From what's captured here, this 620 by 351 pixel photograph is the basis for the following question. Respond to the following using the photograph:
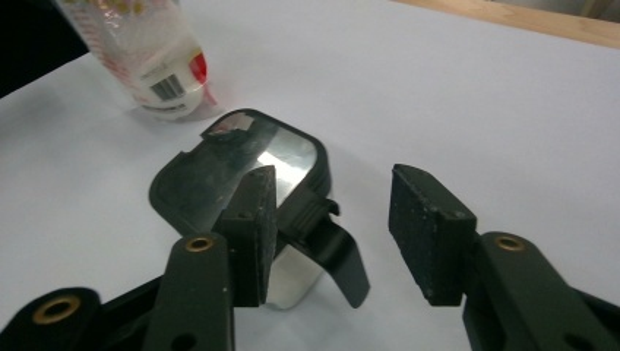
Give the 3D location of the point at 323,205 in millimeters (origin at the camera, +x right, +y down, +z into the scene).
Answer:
(6, 13, 132)

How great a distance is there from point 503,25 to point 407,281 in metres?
0.289

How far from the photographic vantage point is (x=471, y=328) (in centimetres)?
6.8

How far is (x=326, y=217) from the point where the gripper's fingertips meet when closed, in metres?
0.024

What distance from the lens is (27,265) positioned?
0.844ft

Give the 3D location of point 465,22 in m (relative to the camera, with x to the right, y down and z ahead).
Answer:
(0.167, -0.163, 0.338)

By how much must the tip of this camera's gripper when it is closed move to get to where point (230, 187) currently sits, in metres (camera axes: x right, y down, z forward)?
(-0.047, 0.000, 0.041)

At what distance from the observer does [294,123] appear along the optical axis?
11.59 inches

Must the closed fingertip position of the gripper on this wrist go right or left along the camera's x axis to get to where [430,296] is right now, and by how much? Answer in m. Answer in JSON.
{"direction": "right", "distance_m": 0.021}

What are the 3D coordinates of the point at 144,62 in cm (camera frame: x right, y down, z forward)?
(-13.7, -9.3, 26.1)

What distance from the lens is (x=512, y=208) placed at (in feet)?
0.668

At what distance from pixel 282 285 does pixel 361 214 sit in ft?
0.236

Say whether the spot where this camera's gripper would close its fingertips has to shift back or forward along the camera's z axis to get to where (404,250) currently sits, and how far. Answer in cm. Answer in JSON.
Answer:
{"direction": "back", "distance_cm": 2.0}

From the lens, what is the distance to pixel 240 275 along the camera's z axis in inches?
2.93

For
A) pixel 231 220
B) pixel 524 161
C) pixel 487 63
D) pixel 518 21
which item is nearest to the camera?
pixel 231 220

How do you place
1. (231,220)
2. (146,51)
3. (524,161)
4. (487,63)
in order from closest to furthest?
(231,220), (524,161), (146,51), (487,63)

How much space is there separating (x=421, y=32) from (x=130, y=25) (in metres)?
0.280

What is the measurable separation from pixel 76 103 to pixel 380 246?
1.329 ft

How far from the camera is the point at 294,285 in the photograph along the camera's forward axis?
202mm

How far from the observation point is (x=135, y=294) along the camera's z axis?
65 millimetres

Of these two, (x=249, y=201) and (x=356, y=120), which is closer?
(x=249, y=201)

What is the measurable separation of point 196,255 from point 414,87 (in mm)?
275

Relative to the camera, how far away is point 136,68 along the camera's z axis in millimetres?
263

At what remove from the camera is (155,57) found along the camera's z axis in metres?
0.264

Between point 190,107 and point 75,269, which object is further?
point 190,107

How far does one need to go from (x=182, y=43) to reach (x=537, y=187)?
0.292 metres

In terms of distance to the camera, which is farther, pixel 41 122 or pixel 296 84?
pixel 41 122
